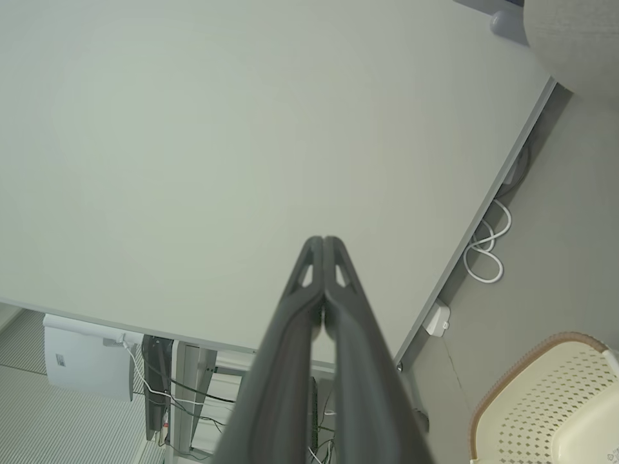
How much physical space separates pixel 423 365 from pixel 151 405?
973 mm

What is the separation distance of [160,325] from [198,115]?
24.33 inches

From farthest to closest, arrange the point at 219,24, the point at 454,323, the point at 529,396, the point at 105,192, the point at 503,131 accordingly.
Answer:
the point at 454,323 > the point at 105,192 > the point at 503,131 > the point at 219,24 > the point at 529,396

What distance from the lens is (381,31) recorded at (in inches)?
21.81

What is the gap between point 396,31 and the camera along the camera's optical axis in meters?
0.553

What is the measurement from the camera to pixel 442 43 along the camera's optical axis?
0.559m

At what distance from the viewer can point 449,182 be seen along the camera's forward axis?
0.692 metres

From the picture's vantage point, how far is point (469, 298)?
2.649 feet

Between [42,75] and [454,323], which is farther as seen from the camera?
[454,323]

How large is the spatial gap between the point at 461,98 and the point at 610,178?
29.9cm

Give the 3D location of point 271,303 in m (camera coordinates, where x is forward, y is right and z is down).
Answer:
(0.877, -0.106, 0.198)

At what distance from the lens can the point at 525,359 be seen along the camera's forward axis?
0.418 metres

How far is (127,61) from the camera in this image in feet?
1.920

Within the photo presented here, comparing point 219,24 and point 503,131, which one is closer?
point 219,24

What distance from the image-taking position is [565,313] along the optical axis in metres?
0.534

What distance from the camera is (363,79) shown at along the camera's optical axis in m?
0.594

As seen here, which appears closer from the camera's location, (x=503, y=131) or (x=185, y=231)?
(x=503, y=131)

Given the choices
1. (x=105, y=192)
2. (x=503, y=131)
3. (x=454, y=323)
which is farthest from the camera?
(x=454, y=323)

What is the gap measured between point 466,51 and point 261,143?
433 millimetres

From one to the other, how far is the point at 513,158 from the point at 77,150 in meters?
0.933

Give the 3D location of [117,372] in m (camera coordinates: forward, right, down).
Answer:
(1.062, -0.637, 0.466)

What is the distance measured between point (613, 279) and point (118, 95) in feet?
3.057

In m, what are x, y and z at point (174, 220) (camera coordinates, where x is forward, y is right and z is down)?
(0.752, -0.316, -0.028)
